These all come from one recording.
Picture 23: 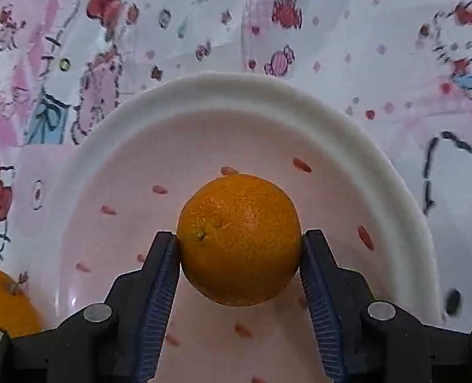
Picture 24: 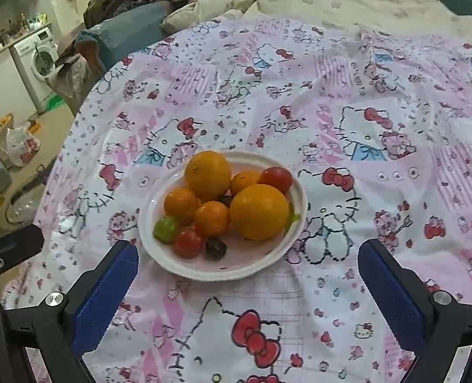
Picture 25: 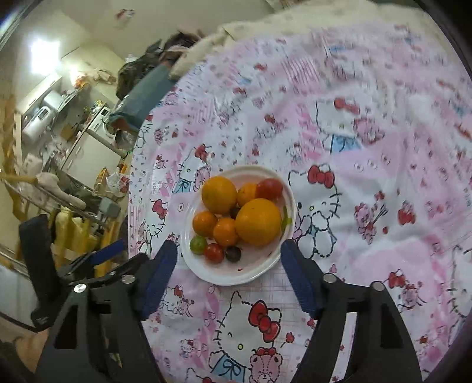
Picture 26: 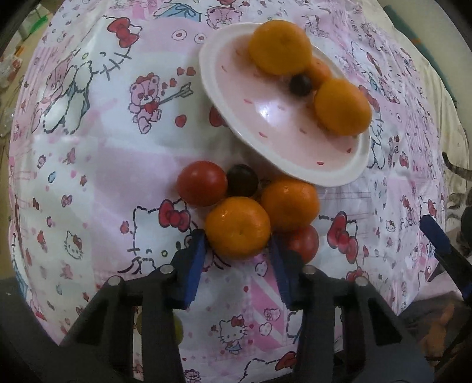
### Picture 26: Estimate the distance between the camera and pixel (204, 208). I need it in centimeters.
12.5 centimeters

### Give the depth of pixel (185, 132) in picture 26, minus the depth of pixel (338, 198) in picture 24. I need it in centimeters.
-17.5 centimeters

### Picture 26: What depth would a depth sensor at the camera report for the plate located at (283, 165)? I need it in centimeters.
11.6 centimeters

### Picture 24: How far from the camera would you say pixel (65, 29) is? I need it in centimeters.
208.3 centimeters

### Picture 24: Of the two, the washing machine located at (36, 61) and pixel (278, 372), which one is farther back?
the washing machine located at (36, 61)

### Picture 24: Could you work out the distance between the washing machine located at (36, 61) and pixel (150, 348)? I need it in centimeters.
289.0 centimeters

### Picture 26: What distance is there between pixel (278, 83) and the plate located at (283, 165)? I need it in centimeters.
10.4 centimeters

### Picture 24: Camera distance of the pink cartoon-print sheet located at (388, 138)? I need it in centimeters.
34.3 centimeters

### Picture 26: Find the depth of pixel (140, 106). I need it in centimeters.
11.1 centimeters

